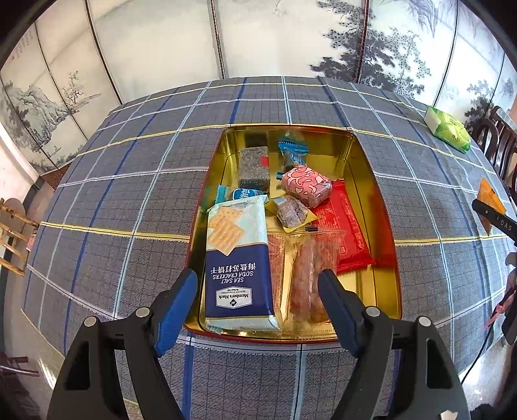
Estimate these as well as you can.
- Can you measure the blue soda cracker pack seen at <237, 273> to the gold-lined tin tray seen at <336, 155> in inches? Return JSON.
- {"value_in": 8.6}
